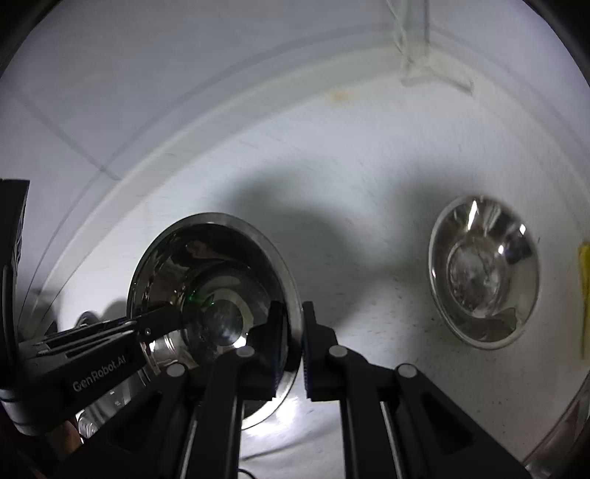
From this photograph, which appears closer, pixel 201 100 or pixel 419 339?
pixel 419 339

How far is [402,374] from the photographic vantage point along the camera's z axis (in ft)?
0.200

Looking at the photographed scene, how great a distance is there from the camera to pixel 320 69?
0.242 m

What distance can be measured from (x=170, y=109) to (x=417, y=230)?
0.316 m

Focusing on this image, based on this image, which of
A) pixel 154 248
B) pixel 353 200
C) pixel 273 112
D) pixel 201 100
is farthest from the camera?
pixel 273 112

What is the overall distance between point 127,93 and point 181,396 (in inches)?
12.11

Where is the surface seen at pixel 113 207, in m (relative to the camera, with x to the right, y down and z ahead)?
(-0.284, -0.064, 0.272)

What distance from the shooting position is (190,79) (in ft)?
0.657

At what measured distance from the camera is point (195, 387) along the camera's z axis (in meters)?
0.061

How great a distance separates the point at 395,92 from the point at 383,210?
209 millimetres

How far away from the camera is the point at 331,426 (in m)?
0.137

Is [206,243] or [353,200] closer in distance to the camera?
[206,243]

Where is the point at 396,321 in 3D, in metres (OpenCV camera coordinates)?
(0.081, 0.057, 0.156)

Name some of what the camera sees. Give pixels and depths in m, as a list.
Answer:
- steel bowl (483, 273): 0.142 m

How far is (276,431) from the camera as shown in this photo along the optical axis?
0.474ft

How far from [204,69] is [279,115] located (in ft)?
0.400

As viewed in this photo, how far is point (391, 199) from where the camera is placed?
0.192 metres

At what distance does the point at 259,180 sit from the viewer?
23.6 centimetres
